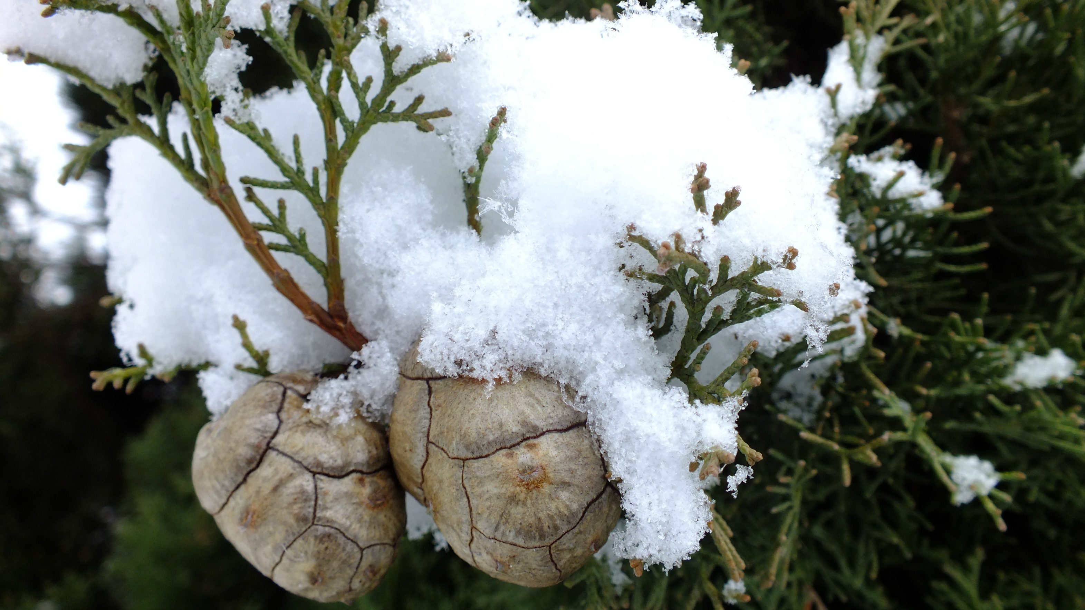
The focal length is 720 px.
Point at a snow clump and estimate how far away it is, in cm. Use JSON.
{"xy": [902, 176], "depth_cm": 11.8}
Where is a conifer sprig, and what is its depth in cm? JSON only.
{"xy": [702, 294], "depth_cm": 9.0}
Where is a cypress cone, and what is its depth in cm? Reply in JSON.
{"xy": [503, 471], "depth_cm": 8.7}
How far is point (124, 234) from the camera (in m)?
0.122
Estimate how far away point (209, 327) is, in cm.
11.7
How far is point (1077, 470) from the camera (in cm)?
14.3
